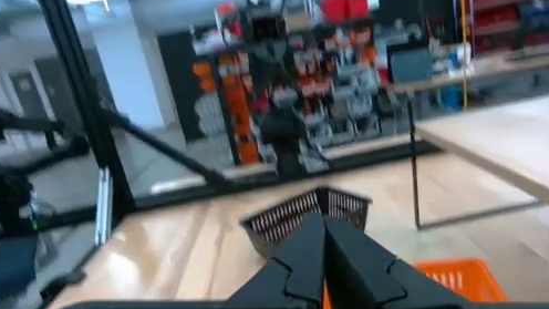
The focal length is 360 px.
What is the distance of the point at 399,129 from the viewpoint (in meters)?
2.563

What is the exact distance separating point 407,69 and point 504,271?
2.071 m

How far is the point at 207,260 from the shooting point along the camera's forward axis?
520 mm

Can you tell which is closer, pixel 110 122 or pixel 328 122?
pixel 110 122

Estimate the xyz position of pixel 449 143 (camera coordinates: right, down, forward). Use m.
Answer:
(0.179, -0.011, 0.357)

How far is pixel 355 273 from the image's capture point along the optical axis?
6.7cm

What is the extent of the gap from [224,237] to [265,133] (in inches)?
9.86

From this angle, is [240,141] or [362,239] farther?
[240,141]

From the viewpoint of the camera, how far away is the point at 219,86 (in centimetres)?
263.3

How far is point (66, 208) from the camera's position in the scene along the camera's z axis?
801 millimetres

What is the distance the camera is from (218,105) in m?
2.736

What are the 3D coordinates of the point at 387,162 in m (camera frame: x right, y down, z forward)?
(0.239, 0.017, 0.744)

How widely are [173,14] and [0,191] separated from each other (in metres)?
3.335

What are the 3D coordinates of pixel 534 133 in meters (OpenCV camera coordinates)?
(0.241, -0.020, 0.321)

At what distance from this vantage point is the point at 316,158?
2.513 feet

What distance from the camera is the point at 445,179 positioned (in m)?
0.611

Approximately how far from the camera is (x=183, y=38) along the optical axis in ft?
11.647

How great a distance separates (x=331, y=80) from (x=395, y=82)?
40.7 cm

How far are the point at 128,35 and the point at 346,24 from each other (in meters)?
2.480

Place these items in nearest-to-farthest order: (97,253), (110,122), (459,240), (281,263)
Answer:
(281,263), (459,240), (97,253), (110,122)

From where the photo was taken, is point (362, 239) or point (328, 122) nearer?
point (362, 239)

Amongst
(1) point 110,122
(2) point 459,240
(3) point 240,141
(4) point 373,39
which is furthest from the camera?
(3) point 240,141

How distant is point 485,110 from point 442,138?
10.9 centimetres
